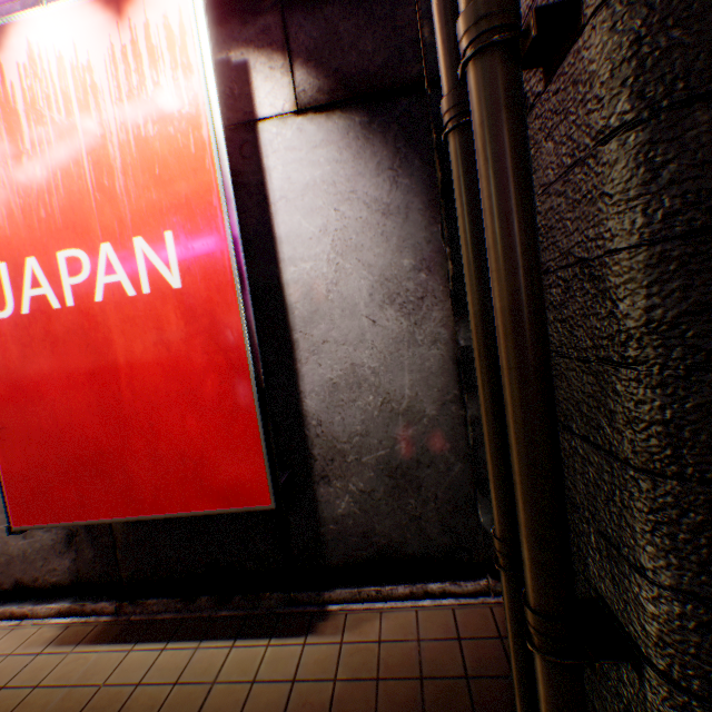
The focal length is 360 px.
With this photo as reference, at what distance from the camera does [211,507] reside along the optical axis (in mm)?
3123

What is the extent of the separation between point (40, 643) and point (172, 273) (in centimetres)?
412

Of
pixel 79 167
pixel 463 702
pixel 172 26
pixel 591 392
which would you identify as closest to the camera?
pixel 591 392

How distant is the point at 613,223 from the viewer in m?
1.25

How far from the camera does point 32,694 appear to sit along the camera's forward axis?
3104 millimetres

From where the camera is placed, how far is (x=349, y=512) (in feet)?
12.1

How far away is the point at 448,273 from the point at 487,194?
202 cm

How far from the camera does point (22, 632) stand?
3879 mm

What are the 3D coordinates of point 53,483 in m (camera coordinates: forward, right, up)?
(3.28, -2.78, -1.17)

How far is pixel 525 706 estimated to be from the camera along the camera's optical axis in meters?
2.15

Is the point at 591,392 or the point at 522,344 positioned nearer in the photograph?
the point at 522,344

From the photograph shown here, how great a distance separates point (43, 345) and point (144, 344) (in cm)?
96

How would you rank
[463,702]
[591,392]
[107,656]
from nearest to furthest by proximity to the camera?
[591,392], [463,702], [107,656]

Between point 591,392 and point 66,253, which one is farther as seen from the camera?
point 66,253

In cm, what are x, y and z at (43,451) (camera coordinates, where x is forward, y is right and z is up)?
(326, -286, -87)

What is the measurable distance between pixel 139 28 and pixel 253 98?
37.1 inches

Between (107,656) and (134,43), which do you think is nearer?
(134,43)

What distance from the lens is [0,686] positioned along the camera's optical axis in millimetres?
3229

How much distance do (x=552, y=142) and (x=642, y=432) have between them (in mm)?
1270

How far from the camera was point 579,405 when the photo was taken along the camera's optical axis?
1.67 m

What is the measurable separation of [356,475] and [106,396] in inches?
95.5

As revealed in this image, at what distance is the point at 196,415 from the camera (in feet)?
10.0

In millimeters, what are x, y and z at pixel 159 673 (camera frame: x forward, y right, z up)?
(3133, -1728, -2795)
